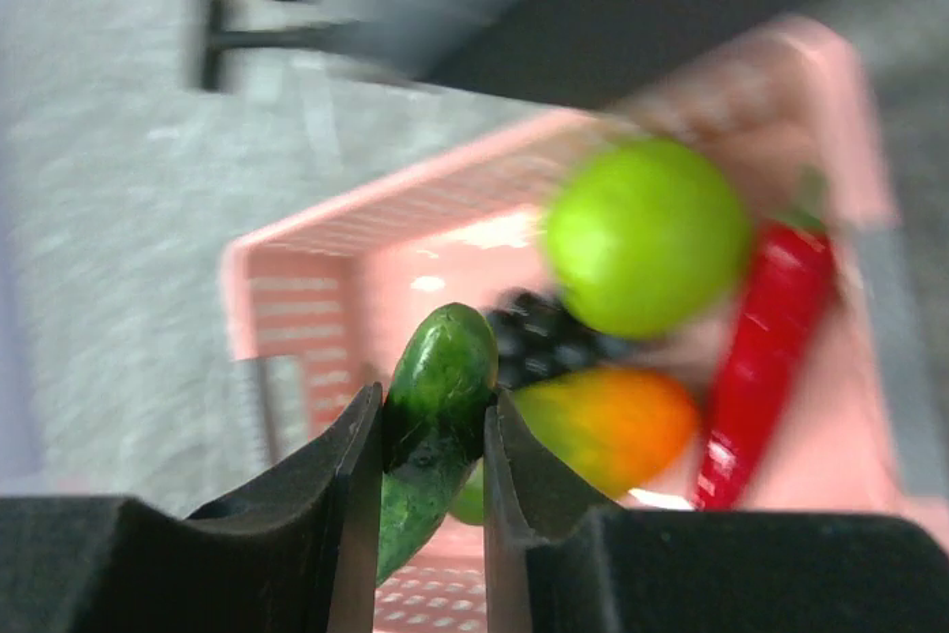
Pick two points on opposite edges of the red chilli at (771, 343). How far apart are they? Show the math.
Real size ≈ 2.7 cm
Endpoints: (734, 332), (805, 354)
Apparent size = √((805 − 734)² + (354 − 332)²) = 74 px
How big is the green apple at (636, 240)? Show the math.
Real size ≈ 7.1 cm
Endpoints: (562, 290), (727, 182)
Apparent size = √((727 − 562)² + (290 − 182)²) = 197 px
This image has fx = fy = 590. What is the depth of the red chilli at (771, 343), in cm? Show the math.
Distance from the camera = focal length × real size ÷ apparent size = 590 × 2.7 ÷ 74 = 21.5 cm
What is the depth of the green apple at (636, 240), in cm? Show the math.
Distance from the camera = focal length × real size ÷ apparent size = 590 × 7.1 ÷ 197 = 21.3 cm
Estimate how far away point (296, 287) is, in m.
0.346
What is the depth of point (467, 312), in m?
0.127
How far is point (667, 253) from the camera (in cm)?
20.9
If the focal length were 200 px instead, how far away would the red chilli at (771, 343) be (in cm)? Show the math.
Distance from the camera = focal length × real size ÷ apparent size = 200 × 2.7 ÷ 74 = 7.3 cm
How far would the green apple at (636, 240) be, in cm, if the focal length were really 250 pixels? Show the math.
Distance from the camera = focal length × real size ÷ apparent size = 250 × 7.1 ÷ 197 = 9.0 cm
